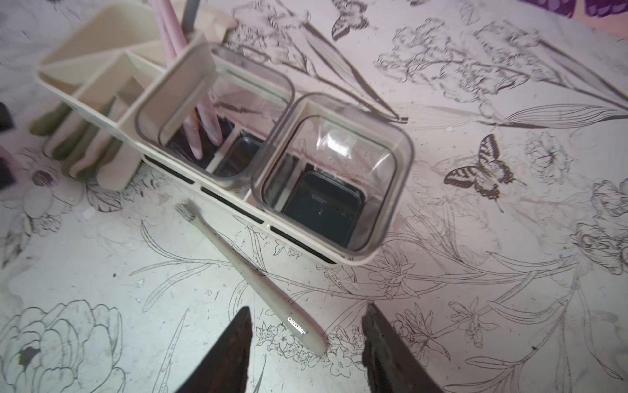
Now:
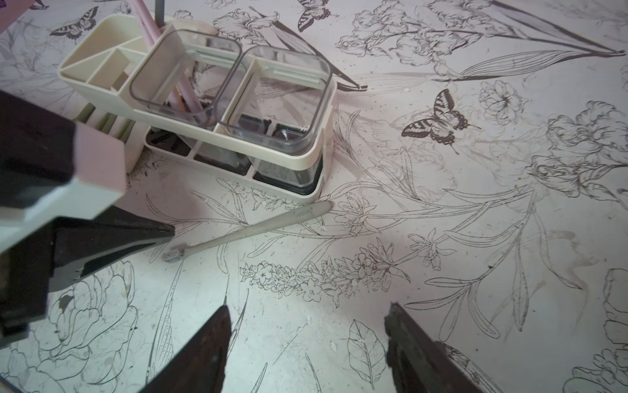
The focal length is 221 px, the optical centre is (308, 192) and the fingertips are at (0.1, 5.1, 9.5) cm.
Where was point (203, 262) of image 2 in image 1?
[211, 316]
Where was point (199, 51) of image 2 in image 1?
[231, 71]
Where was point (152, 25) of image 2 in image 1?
[176, 29]
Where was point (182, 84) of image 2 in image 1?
[203, 107]
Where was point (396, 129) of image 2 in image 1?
[438, 174]
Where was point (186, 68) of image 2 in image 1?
[211, 86]
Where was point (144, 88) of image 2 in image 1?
[154, 117]
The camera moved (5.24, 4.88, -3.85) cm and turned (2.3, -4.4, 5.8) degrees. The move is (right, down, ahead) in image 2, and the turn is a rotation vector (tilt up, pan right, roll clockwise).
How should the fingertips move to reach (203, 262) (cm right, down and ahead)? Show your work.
In image 1: (211, 316)
Lens distortion: small
Corrected for the turn = (211, 316) rotated by (-2.3, 4.4, -5.8) degrees = (242, 333)
Disparity in y = 333 - 262 = 71 px
Pixels from centre = 333 - 192 = 141 px
Depth = (focal length * move down - pixels from centre * move ahead) / disparity = (221 * 4.88 - 141 * (-3.85)) / 71 = (1078.48 - (-542.85)) / 71 = 1621.33 / 71 = 22.8 cm
Right of the camera: about -10.9 cm
Down from the camera: about 6.7 cm
From the fingertips = (right, down, depth) - fingertips = (-10.9, 6.7, 22.8) - (0.1, 5.1, 9.5) = (-11.0, 1.6, 13.3) cm
Between the fingers? no
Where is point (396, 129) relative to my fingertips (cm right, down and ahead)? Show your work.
In image 1: (438, 174)
Lens distortion: small
Corrected for the turn = (438, 174) rotated by (-2.3, 4.4, -5.8) degrees = (459, 168)
Disparity in x = 459 - 396 = 63 px
Pixels from centre = 459 - 308 = 151 px
Depth = (focal length * move right - pixels from centre * move ahead) / disparity = (221 * 5.24 - 151 * (-3.85)) / 63 = (1158.04 - (-581.35)) / 63 = 1739.39 / 63 = 27.6 cm
Right of the camera: about 11.0 cm
Down from the camera: about -7.4 cm
From the fingertips = (right, down, depth) - fingertips = (11.0, -7.4, 27.6) - (0.1, 5.1, 9.5) = (10.9, -12.5, 18.1) cm
Between the fingers? no
